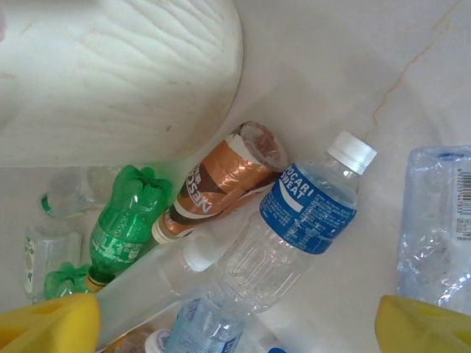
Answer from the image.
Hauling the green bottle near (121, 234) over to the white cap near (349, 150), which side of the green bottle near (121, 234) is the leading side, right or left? right
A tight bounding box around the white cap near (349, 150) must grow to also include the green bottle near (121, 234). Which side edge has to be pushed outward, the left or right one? left
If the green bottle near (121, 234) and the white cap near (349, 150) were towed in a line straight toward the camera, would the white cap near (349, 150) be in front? yes
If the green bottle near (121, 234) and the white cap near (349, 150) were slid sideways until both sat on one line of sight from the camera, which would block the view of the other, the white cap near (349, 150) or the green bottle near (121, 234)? the white cap
